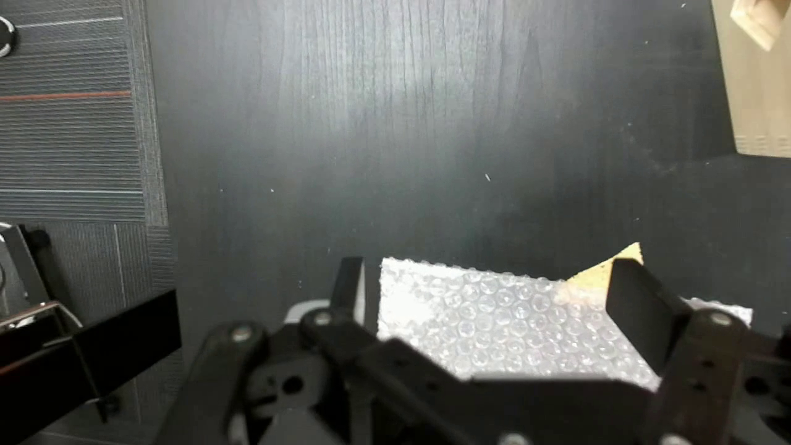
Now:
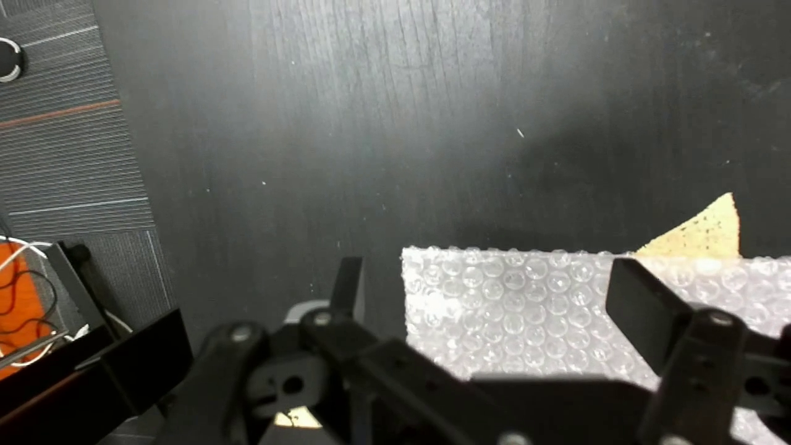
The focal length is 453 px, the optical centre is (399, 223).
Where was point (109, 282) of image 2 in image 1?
[65, 271]
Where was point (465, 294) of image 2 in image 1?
[430, 301]
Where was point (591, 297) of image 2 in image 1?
[529, 312]
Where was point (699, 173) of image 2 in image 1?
[617, 226]
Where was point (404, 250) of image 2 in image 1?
[384, 259]
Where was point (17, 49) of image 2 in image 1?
[11, 29]
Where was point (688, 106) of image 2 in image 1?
[612, 174]
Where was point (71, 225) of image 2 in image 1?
[33, 209]
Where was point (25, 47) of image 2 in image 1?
[19, 28]
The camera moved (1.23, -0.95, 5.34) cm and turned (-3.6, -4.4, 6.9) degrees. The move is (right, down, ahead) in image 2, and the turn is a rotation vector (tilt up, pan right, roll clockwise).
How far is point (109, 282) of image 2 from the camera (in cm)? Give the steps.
In image 1: (65, 271)
Lens distortion: small
With the camera's turn undone = (65, 271) rotated by (3.6, 4.4, -6.9) degrees = (124, 276)
Parallax in x = 124 - 109 = 15 px
Pixels from centre = 124 - 399 = -275 px
Depth = (focal length * move right - pixels from centre * move ahead) / parallax = (453 * 1.23 - (-275) * 5.34) / 15 = (557.19 - (-1468.5)) / 15 = 2025.69 / 15 = 135.0 cm
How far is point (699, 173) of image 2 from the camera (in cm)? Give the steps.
In image 1: (617, 226)
Lens distortion: small
With the camera's turn undone = (617, 226) rotated by (3.6, 4.4, -6.9) degrees = (659, 168)
Parallax in x = 659 - 699 = -40 px
Pixels from centre = 659 - 399 = 260 px
Depth = (focal length * move right - pixels from centre * move ahead) / parallax = (453 * 1.23 - 260 * 5.34) / (-40) = (557.19 - 1388.4) / (-40) = -831.21 / (-40) = 20.8 cm
